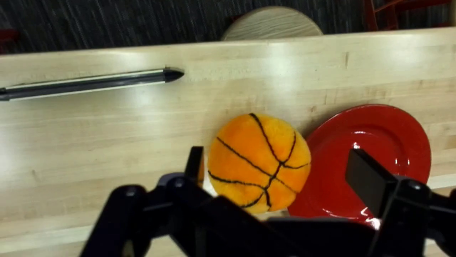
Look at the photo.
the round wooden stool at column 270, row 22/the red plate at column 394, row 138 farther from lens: round wooden stool
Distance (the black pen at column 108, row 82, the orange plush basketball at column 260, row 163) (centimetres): 21.3
